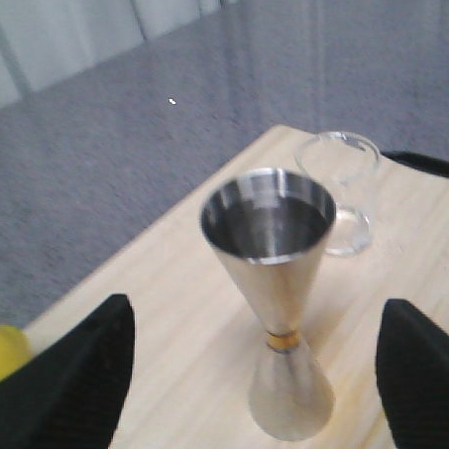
Question: 10 centimeters forward along the gripper axis — would that still leave it short of the jigger at x=269, y=220?
A) Yes
B) No
Answer: B

Question: State the lateral offset of the jigger at x=269, y=220 with respect to the gripper tips.
Answer: Right 0.5 centimeters.

